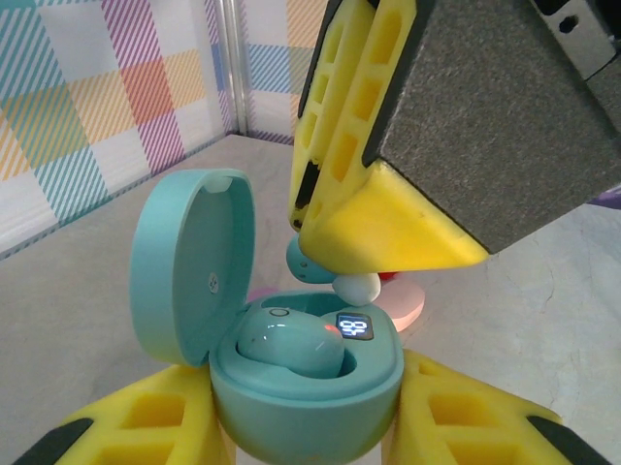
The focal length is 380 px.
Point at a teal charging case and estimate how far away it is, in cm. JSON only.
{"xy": [192, 249], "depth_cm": 7.9}
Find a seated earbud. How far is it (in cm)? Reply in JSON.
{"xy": [292, 339], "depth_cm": 6.9}
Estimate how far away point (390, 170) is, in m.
0.07
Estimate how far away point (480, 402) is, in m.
0.06
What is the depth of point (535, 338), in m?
0.35
